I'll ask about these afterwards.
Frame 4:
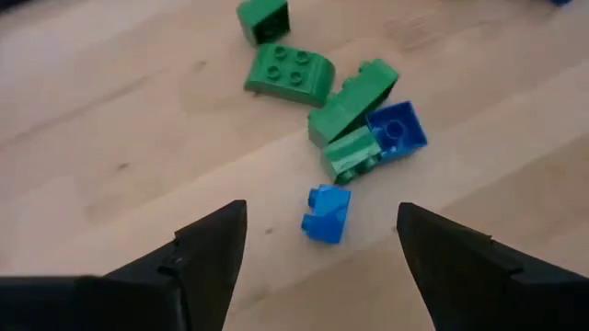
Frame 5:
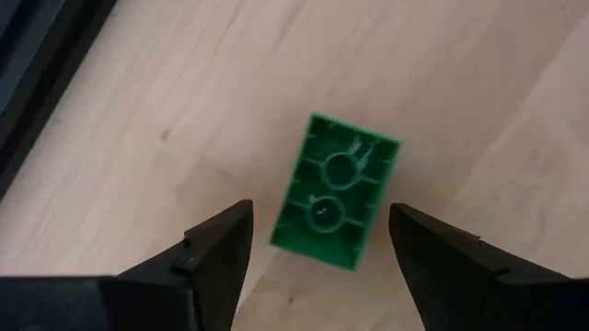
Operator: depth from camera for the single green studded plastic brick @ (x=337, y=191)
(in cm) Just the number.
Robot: 11.6
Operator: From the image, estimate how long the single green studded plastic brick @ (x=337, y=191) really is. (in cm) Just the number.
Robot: 5.4
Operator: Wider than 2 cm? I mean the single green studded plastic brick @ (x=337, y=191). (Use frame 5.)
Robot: yes
